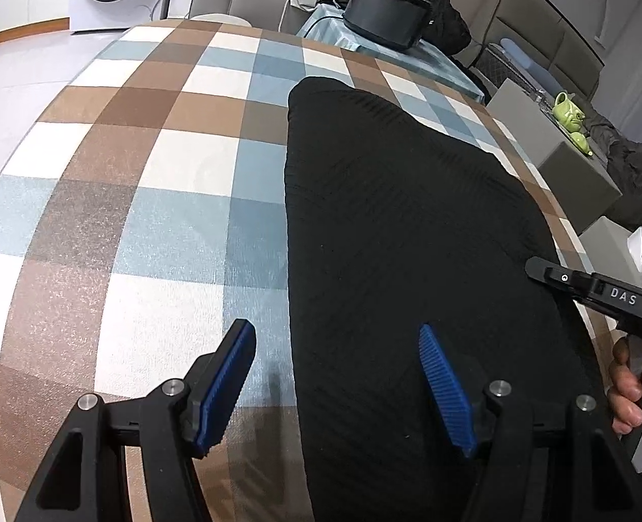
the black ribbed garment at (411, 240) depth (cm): 17.7
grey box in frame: Y
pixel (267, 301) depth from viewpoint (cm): 18.4
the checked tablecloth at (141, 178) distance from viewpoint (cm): 19.6
